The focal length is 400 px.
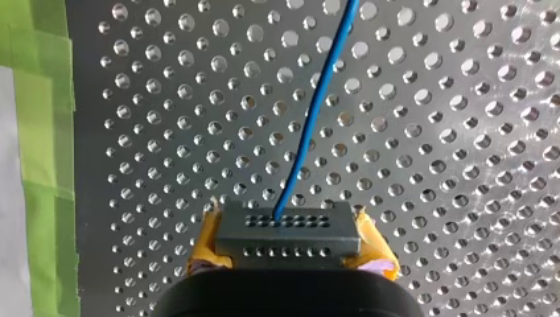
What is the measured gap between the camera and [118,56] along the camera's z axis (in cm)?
24.2

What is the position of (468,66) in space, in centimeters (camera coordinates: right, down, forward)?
(10.5, -5.8, 22.4)

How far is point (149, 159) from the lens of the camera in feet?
0.88

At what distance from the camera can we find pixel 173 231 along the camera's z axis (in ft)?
0.95

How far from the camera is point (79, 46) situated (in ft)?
0.80

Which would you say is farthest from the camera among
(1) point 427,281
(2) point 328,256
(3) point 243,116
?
(1) point 427,281

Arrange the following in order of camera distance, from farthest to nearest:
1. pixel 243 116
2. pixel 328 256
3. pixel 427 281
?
pixel 427 281
pixel 243 116
pixel 328 256

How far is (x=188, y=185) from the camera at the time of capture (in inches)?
10.76

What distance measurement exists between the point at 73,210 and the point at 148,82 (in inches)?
4.76

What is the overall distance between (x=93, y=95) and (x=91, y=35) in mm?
38

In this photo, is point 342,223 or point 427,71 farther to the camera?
point 427,71

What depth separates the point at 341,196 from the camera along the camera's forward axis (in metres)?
0.26

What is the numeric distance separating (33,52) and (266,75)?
0.482ft

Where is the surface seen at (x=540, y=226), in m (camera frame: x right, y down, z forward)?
(0.164, 0.036, 0.252)

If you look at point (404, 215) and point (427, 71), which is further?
point (404, 215)

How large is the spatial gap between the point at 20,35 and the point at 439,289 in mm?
323

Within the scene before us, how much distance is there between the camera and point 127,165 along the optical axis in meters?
0.28

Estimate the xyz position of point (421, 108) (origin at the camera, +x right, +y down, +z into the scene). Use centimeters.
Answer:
(8.1, -3.5, 23.1)

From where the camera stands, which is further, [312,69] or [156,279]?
[156,279]

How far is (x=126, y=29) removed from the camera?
0.23m

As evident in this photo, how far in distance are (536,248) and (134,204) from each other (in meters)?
0.27

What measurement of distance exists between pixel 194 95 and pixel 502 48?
6.92 inches

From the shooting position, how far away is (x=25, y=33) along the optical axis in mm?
244
